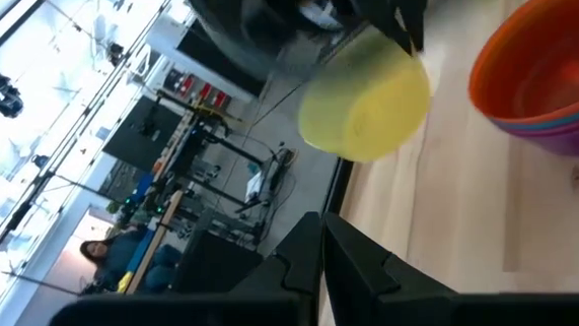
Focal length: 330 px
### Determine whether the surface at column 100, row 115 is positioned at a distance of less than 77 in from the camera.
no

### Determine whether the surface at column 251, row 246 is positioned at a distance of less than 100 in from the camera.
no

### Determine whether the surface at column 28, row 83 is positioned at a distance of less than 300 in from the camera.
yes

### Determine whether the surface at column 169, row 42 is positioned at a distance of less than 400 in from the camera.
yes

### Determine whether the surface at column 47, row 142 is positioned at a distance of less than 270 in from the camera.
yes

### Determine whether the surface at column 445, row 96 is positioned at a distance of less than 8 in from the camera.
no

